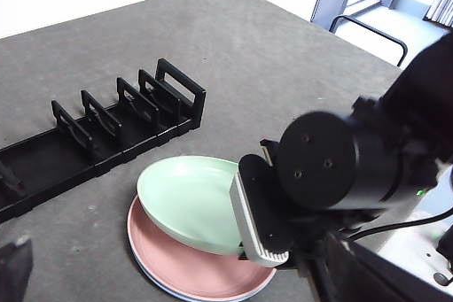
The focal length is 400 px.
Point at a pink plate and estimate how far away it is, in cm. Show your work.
Pixel: (199, 274)
Endpoints: (128, 230), (252, 294)
Size in the image = sqrt((252 - 128)**2 + (294 - 230)**2) = 140 px
Actual size ~ 16.9 cm
Depth = focal length * actual size / size in the image = 400 * 16.9 / 140 = 48.3 cm
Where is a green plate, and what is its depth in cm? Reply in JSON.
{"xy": [183, 190], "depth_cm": 55.6}
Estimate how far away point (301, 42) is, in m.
0.997
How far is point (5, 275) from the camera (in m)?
0.106
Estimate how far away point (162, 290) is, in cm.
48.8
